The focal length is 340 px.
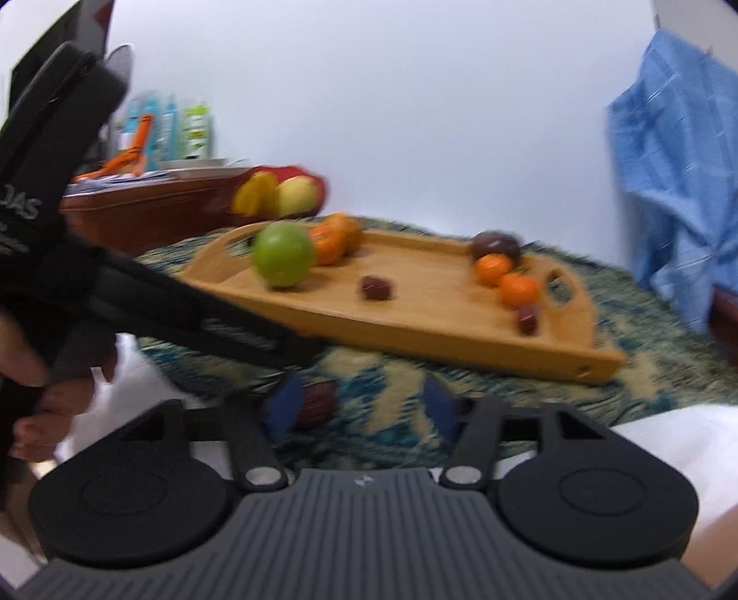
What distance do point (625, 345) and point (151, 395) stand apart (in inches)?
14.96

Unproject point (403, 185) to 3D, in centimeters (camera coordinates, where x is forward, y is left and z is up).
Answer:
(79.0, -9.0, 26.1)

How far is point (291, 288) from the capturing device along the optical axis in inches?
12.13

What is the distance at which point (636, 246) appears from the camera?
0.665 metres

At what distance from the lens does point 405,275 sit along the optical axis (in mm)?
358

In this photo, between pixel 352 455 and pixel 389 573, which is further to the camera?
pixel 352 455

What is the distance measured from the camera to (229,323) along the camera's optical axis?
0.112 metres

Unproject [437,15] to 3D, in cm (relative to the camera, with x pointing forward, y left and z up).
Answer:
(61.7, -17.2, 67.8)

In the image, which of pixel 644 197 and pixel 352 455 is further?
pixel 644 197

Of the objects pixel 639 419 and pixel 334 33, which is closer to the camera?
pixel 639 419

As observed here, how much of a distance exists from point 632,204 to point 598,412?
0.746m

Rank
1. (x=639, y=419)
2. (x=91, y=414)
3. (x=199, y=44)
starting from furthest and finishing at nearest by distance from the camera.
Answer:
(x=199, y=44) → (x=639, y=419) → (x=91, y=414)

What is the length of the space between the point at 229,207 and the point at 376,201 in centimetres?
36.2

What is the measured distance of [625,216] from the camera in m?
0.654

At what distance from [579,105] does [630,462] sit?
2.818 ft

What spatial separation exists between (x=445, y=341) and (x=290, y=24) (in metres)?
0.947

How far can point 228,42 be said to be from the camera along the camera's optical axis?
0.760 m

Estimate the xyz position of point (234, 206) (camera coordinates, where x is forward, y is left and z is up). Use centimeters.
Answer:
(61.0, 25.3, 17.0)

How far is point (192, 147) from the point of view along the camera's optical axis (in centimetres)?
74.1

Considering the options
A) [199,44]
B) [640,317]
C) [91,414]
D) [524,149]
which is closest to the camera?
[91,414]

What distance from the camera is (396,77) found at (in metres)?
0.703

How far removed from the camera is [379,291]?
28.8 cm

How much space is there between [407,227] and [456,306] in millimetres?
342
